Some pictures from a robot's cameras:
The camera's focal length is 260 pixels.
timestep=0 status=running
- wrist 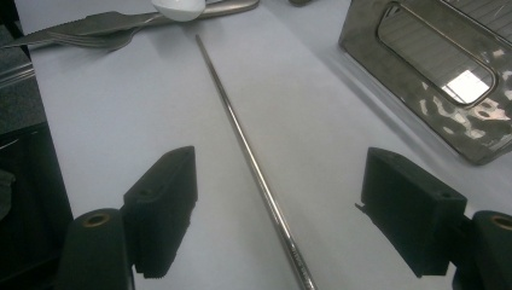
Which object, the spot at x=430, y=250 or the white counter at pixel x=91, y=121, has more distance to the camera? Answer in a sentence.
Depth comparison of the spot at x=430, y=250 and the white counter at pixel x=91, y=121: the farther is the white counter at pixel x=91, y=121.
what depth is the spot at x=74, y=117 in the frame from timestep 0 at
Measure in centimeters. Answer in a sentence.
The image puts the spot at x=74, y=117 in the frame from timestep 0 at a depth of 20.1 centimetres.
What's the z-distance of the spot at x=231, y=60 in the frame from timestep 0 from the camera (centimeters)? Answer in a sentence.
The spot at x=231, y=60 in the frame from timestep 0 has a depth from the camera of 23.1 centimetres.
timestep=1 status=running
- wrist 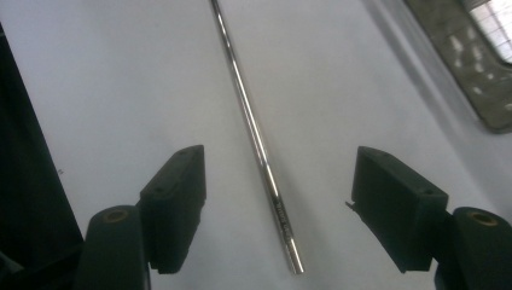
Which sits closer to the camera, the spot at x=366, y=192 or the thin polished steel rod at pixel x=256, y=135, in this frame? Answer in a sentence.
When the spot at x=366, y=192 and the thin polished steel rod at pixel x=256, y=135 are compared by distance to the camera, the closer is the spot at x=366, y=192.
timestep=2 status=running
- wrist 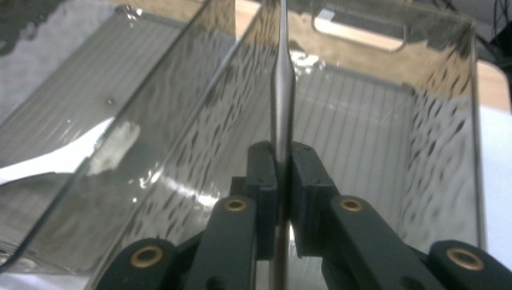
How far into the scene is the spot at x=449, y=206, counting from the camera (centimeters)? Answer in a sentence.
Along the camera's viewing axis, the spot at x=449, y=206 is 14.8 centimetres out.
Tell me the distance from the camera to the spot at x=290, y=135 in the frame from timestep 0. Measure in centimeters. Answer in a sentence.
Looking through the camera, the spot at x=290, y=135 in the frame from timestep 0 is about 19.5 centimetres away.
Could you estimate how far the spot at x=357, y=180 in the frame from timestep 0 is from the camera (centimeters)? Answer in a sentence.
The spot at x=357, y=180 in the frame from timestep 0 has a depth from the camera of 17.8 centimetres.
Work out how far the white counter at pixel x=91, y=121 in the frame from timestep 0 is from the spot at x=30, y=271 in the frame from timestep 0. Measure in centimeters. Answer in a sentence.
distance from the white counter at pixel x=91, y=121 in the frame from timestep 0 to the spot at x=30, y=271 in the frame from timestep 0 is roughly 12.0 centimetres
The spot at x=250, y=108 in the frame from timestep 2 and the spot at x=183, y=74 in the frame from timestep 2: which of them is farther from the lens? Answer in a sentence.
Given the spot at x=250, y=108 in the frame from timestep 2 and the spot at x=183, y=74 in the frame from timestep 2, the farther one from the lens is the spot at x=250, y=108 in the frame from timestep 2.
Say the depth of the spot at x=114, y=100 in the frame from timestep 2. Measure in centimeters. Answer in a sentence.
The spot at x=114, y=100 in the frame from timestep 2 has a depth from the camera of 24.2 centimetres.
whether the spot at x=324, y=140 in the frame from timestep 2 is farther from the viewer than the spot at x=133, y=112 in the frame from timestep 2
yes
